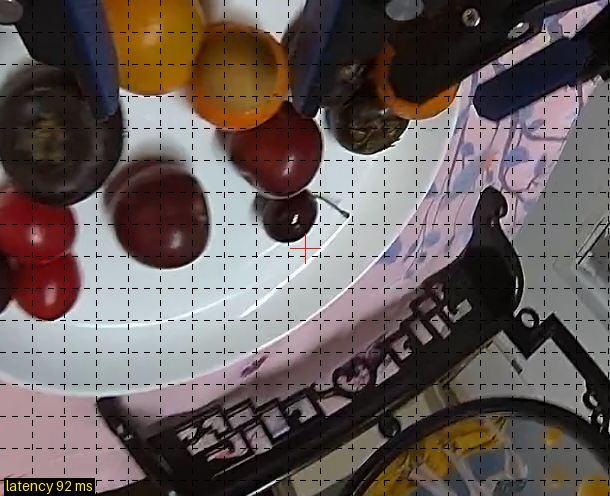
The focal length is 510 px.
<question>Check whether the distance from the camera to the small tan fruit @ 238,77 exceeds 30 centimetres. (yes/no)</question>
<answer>No.</answer>
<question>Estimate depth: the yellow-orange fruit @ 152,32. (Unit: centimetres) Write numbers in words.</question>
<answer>Twelve centimetres.</answer>
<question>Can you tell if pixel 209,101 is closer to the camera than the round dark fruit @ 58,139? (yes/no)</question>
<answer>No.</answer>
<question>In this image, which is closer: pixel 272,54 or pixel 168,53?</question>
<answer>Pixel 168,53.</answer>
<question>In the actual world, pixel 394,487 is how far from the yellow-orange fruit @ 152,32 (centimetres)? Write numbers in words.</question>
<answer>Thirty-seven centimetres.</answer>
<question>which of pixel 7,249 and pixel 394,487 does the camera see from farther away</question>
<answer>Pixel 394,487.</answer>
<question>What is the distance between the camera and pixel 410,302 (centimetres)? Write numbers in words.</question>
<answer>Forty-seven centimetres.</answer>
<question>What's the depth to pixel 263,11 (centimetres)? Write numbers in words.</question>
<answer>Seventeen centimetres.</answer>
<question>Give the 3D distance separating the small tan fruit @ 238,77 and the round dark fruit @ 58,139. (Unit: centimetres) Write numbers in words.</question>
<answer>Six centimetres.</answer>
